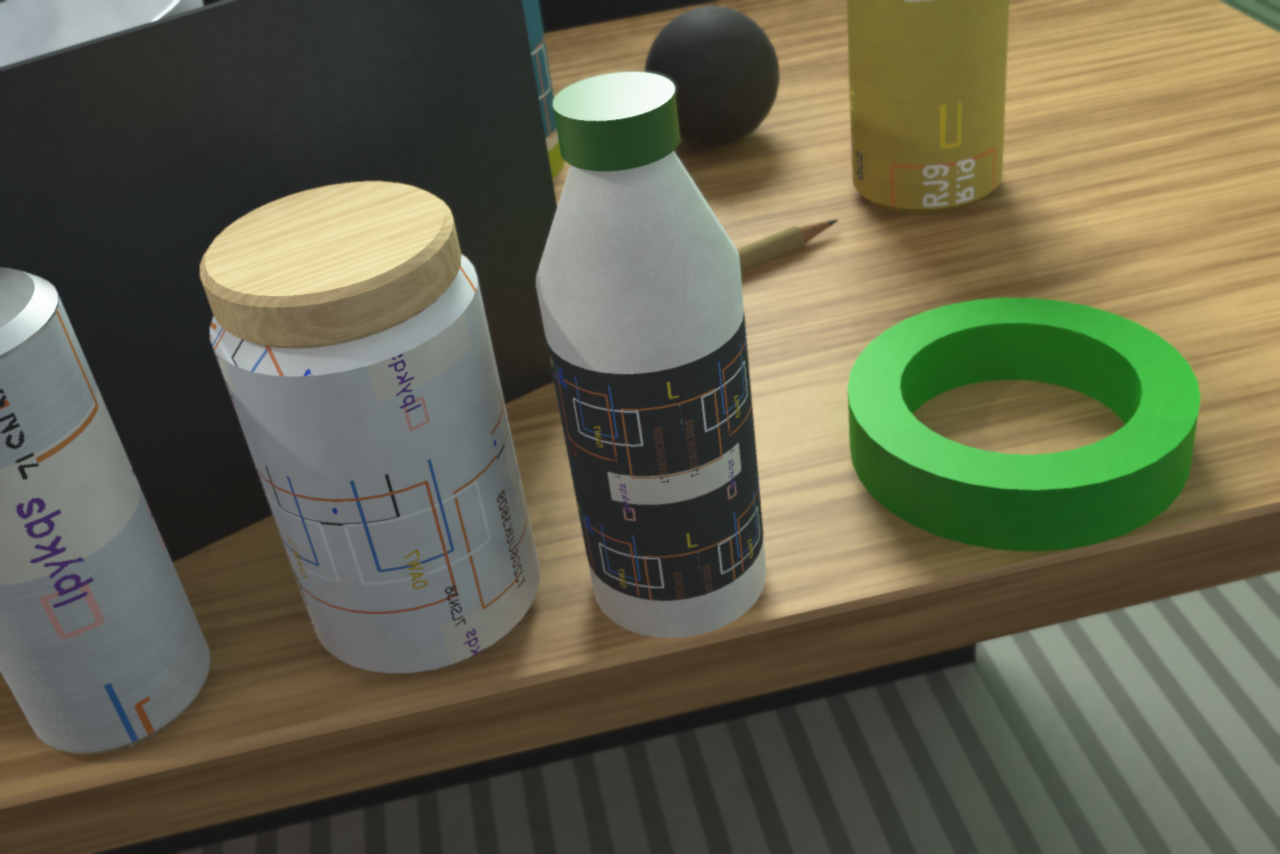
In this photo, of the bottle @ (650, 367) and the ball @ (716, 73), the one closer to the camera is the bottle.
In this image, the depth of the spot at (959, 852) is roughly one hundred thirty centimetres.
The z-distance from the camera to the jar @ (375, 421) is thirty-four centimetres.
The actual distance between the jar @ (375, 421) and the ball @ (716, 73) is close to thirty-five centimetres.
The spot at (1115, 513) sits forty centimetres from the camera.
